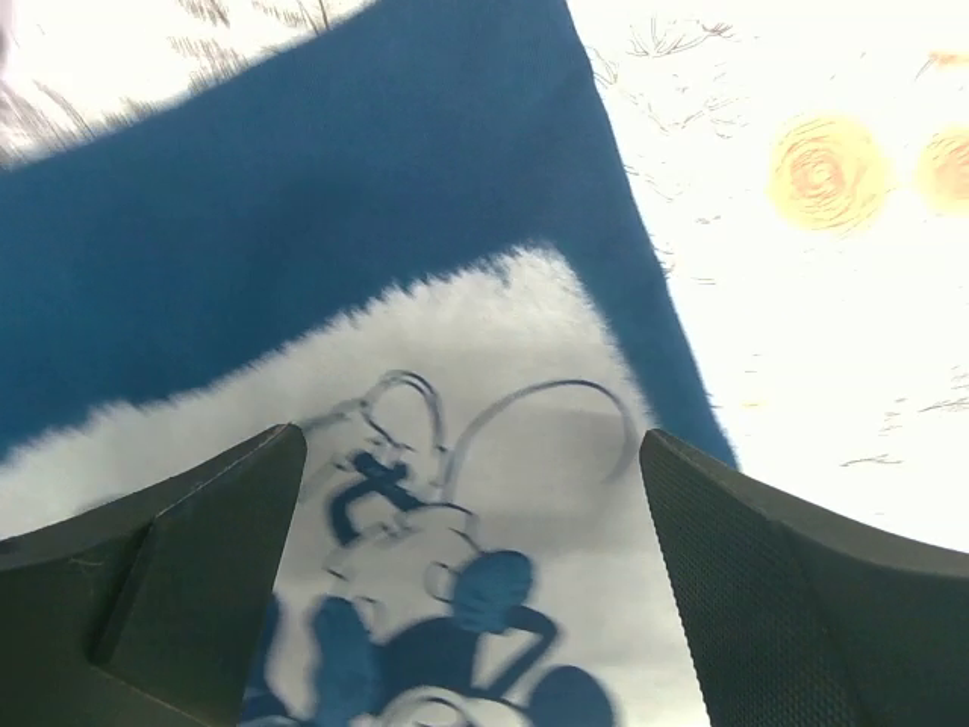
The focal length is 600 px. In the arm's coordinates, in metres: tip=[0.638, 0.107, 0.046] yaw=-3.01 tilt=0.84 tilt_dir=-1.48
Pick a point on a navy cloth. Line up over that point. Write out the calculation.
Navy cloth: at (432, 137)
Spot straight below the gripper: (464, 428)
Error right in the picture: about -0.010 m
Error up in the picture: about 0.081 m
Picture right, in the arm's axes = (cos(yaw), sin(yaw)) = (cos(-3.01), sin(-3.01)) = (-0.991, -0.131)
Picture up, in the arm's axes = (-sin(yaw), cos(yaw)) = (0.131, -0.991)
Move = error right * picture right + error up * picture up = -0.010 * (-0.991, -0.131) + 0.081 * (0.131, -0.991) = (0.021, -0.079) m
Target = tip + move = (0.638, 0.107) + (0.021, -0.079) = (0.659, 0.028) m
Length of the move = sqrt(0.021^2 + (-0.079)^2) = 0.082 m
Already lined up (within 0.02 m)? 0.082 >= 0.02, so no
